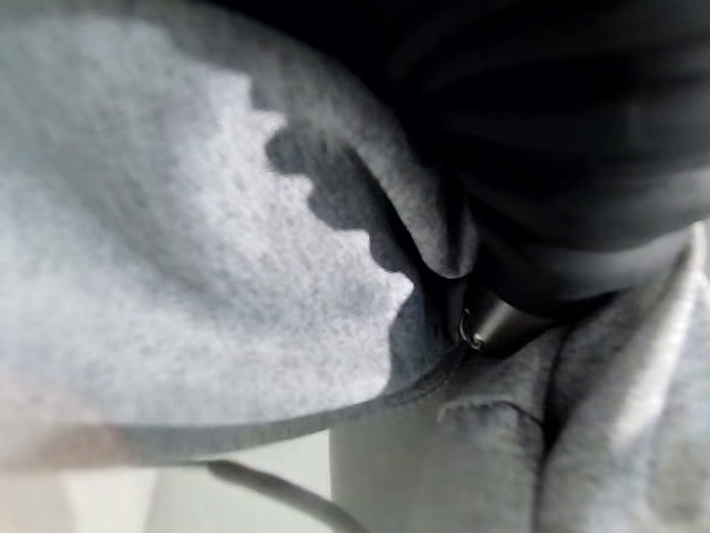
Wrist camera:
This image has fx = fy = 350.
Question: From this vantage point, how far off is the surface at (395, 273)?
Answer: Around 0.075 m

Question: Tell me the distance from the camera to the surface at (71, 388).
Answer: Around 0.076 m

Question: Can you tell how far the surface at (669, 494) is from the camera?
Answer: Around 0.067 m

